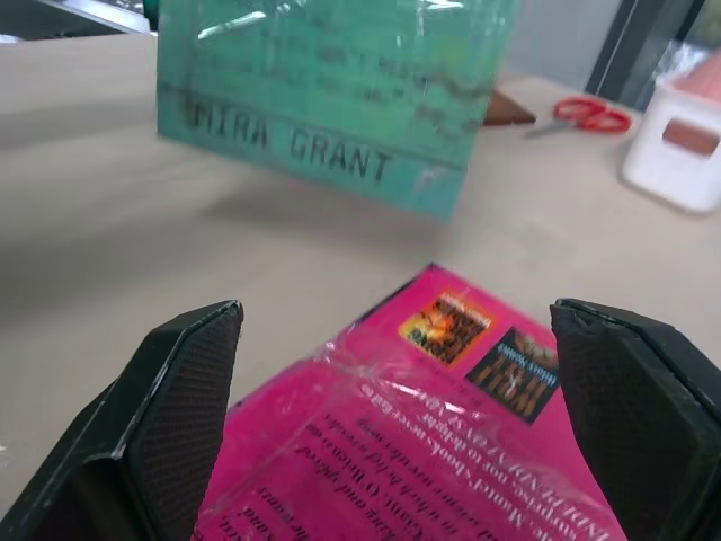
Give me the range from the camera to the spot at pixel x=357, y=464. (Unit: cm)
The camera is 15 cm from the spot at pixel x=357, y=464.
Camera distance of the spot at pixel x=184, y=141? (Unit: cm)
Somewhere near 23 cm.
Distance of the spot at pixel x=459, y=514 relative to the spot at pixel x=184, y=141? (Unit: cm)
21 cm or so.
Tell me how far into the scene the spot at pixel x=268, y=396 sits, measured from the camera. (Unit: cm)
That's 17 cm.
